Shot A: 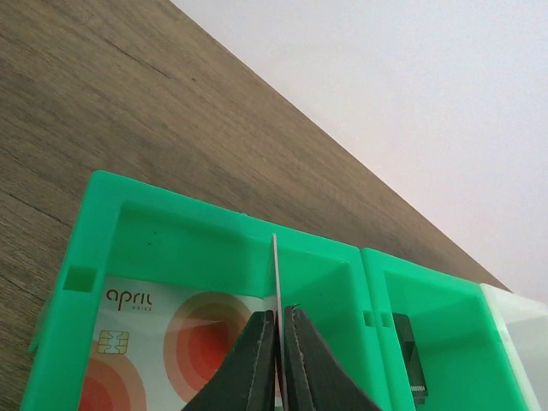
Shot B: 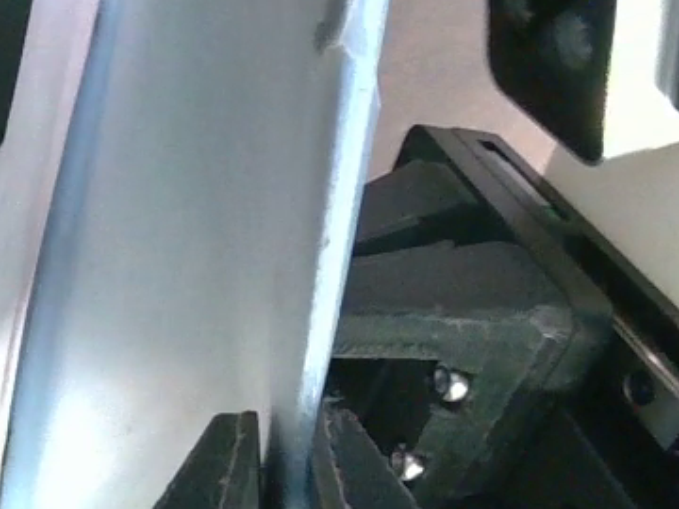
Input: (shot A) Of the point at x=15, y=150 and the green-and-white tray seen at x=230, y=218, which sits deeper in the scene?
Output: The point at x=15, y=150
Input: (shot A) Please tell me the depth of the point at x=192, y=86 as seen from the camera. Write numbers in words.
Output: Twenty-seven centimetres
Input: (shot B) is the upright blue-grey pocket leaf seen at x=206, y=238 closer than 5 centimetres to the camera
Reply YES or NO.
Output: NO
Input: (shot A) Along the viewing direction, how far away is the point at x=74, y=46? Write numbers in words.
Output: Twenty-two centimetres
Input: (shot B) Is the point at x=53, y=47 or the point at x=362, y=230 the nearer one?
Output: The point at x=53, y=47
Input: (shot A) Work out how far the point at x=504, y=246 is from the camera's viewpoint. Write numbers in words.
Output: Forty-two centimetres
